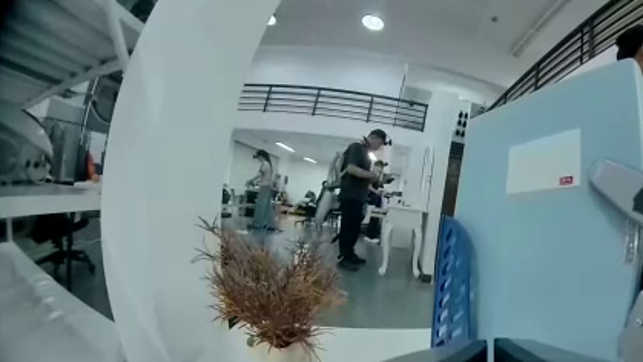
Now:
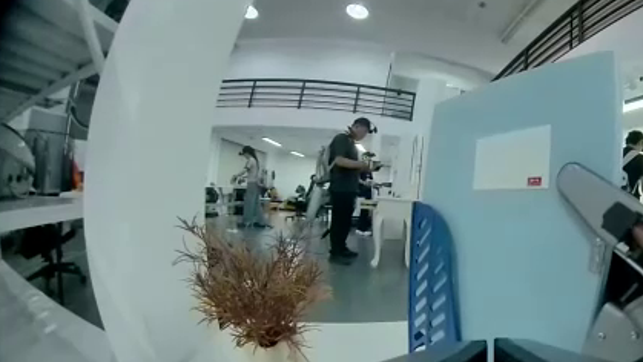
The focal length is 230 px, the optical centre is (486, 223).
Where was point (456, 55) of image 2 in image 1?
[468, 69]
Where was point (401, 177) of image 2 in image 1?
[411, 186]
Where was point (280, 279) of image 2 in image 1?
[299, 282]
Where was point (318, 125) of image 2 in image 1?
[331, 132]
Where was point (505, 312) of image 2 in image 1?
[520, 320]
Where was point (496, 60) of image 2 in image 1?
[507, 74]
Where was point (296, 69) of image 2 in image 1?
[312, 77]
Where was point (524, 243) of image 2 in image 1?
[540, 255]
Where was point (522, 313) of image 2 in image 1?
[536, 322]
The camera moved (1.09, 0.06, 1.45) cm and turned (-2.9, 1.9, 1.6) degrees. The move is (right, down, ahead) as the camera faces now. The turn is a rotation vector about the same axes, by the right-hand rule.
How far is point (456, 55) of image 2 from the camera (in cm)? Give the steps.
In image 1: (468, 69)
Lens distortion: too large to triangulate
Estimated depth ≈ 574.9 cm
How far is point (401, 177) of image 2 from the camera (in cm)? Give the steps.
In image 1: (411, 186)
Lens distortion: small
Corrected for the turn = (411, 186) rotated by (2.9, -1.9, -1.6) degrees = (401, 176)
Parallax in y = 176 - 177 = -1 px, too small to triangulate
Estimated depth ≈ 395.9 cm
